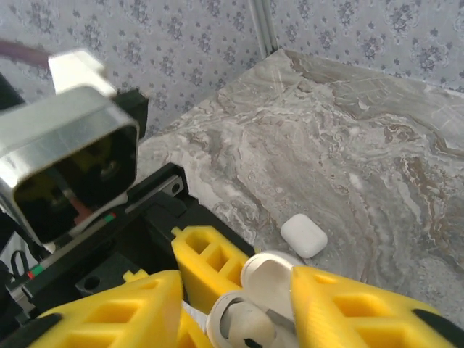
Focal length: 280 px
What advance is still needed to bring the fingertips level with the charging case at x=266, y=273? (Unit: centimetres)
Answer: 0.8 cm
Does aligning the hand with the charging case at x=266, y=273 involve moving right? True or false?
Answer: True
